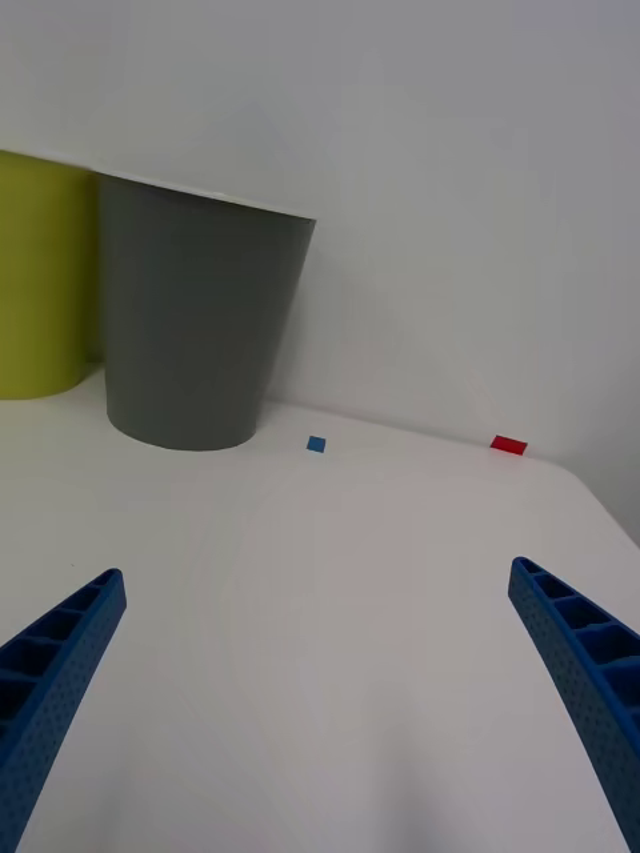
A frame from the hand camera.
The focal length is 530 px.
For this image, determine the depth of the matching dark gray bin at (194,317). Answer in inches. 17.3 inches.
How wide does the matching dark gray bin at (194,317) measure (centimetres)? 16.4 centimetres.
